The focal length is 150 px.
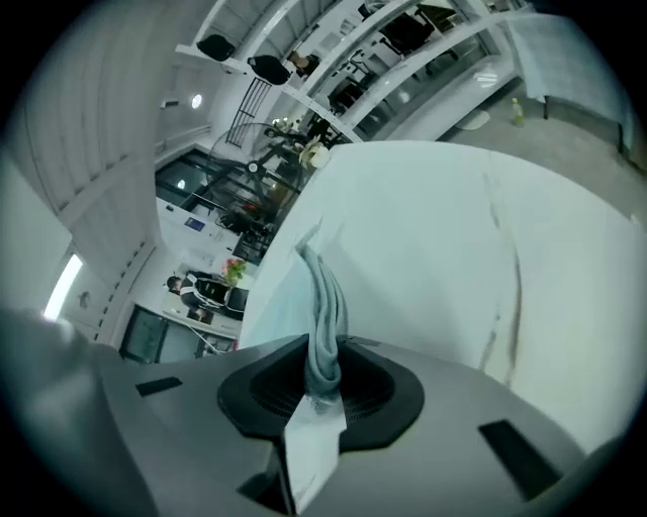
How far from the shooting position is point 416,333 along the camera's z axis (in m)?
0.077

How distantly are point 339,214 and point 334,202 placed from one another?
0.046 m

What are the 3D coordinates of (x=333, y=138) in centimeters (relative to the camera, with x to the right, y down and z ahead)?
(13.9, -198.9, 208.9)

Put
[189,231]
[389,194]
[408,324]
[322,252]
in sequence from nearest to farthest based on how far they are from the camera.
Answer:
[408,324] → [389,194] → [322,252] → [189,231]

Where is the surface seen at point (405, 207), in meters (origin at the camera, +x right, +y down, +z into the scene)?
(0.069, -0.046, 0.117)

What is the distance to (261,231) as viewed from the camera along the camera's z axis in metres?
4.061

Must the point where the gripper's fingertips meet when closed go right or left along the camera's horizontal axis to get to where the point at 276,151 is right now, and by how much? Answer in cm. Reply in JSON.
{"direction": "left", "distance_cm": 38.2}

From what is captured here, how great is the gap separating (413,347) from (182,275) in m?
3.213

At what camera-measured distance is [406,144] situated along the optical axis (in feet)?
0.464

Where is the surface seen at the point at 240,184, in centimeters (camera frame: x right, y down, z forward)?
(-318.5, -291.0, 498.8)

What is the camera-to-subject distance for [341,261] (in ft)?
0.555

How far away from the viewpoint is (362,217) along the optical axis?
0.543ft

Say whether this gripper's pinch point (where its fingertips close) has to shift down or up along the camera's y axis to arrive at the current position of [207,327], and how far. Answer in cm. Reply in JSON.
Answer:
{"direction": "down", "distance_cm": 109.3}

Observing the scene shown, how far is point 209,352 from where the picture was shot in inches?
86.08

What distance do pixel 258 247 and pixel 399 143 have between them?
4049 millimetres

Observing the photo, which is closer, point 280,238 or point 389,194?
point 389,194

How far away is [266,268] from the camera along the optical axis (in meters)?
0.521

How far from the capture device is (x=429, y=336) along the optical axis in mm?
70

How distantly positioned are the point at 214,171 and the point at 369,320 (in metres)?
7.004

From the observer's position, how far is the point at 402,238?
11.1 cm

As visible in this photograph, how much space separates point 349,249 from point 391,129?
6.016 ft

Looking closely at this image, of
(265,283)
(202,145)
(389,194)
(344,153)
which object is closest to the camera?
(389,194)

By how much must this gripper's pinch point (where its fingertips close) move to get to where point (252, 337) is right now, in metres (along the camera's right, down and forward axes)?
(-0.190, 0.157, 0.263)

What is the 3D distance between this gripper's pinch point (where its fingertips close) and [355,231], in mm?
113

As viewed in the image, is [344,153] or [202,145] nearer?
[344,153]

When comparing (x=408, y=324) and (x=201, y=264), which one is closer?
(x=408, y=324)

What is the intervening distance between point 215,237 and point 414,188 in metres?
4.060
